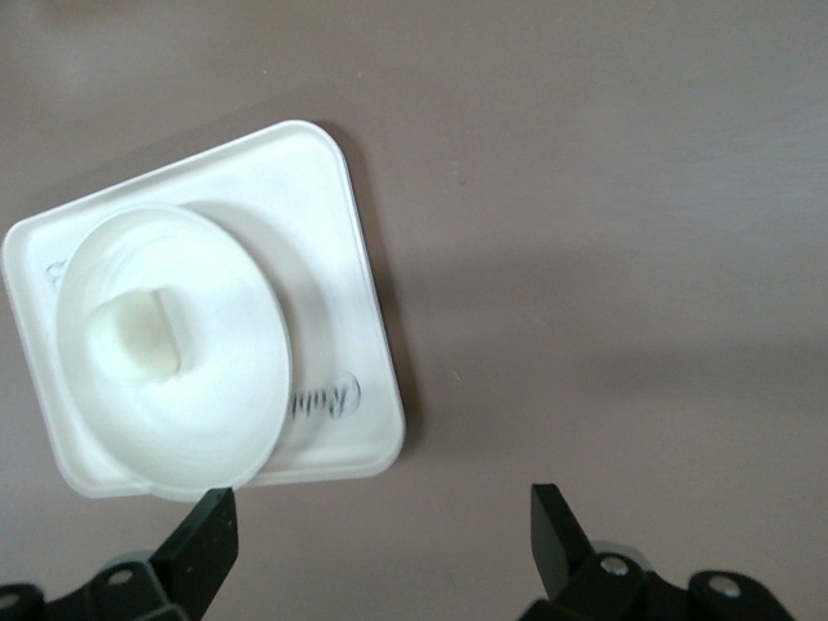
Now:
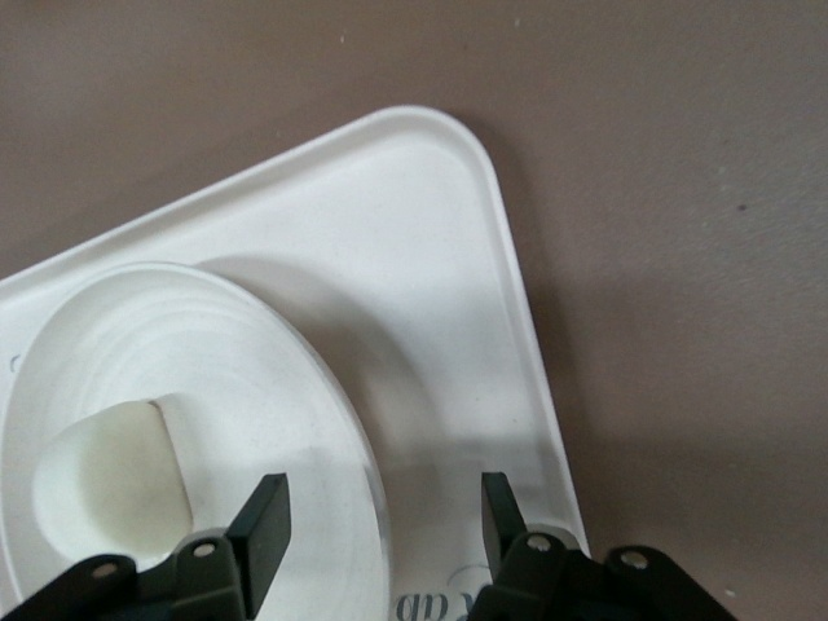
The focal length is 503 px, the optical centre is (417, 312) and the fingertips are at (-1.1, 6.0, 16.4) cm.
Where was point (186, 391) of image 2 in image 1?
[174, 284]
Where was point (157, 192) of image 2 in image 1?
[149, 157]
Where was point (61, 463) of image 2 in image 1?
[104, 323]
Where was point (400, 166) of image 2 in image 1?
[297, 153]
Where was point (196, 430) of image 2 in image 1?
[181, 306]
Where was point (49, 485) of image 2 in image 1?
[98, 335]
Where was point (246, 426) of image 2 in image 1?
[211, 304]
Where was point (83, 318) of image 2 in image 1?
[105, 239]
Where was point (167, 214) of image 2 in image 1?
[158, 174]
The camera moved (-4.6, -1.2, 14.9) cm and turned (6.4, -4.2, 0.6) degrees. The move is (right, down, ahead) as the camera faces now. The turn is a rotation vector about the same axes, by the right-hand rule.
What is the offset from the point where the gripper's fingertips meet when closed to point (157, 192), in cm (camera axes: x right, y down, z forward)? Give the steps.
Match in image 1: (149, 157)
Lens distortion: small
With the camera's turn undone = (149, 157) rotated by (-6.4, 4.2, -0.6) degrees = (200, 223)
Disparity in x = 200 - 157 = 43 px
Pixels from centre = 200 - 417 = -217 px
Depth = (focal length * move right - pixels from centre * move ahead) / disparity = (503 * (-4.6) - (-217) * 14.9) / 43 = (-2313.8 - (-3233.3)) / 43 = 919.5 / 43 = 21.4 cm
Right of the camera ≈ -11.2 cm
Down from the camera ≈ -5.2 cm
From the fingertips = (right, down, depth) - fingertips = (-11.2, -5.2, 21.4) - (-1.1, 6.0, 16.4) = (-10.1, -11.2, 5.0) cm
Between the fingers? no
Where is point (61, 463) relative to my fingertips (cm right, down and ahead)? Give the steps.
Match in image 1: (104, 323)
Lens distortion: small
With the camera's turn undone = (104, 323) rotated by (-6.4, 4.2, -0.6) degrees = (151, 381)
Disparity in x = 151 - 61 = 90 px
Pixels from centre = 151 - 417 = -266 px
Depth = (focal length * move right - pixels from centre * move ahead) / disparity = (503 * (-4.6) - (-266) * 14.9) / 90 = (-2313.8 - (-3963.4)) / 90 = 1649.6 / 90 = 18.3 cm
Right of the camera ≈ -13.1 cm
Down from the camera ≈ 5.6 cm
From the fingertips = (right, down, depth) - fingertips = (-13.1, 5.6, 18.3) - (-1.1, 6.0, 16.4) = (-12.0, -0.4, 1.9) cm
Between the fingers? no
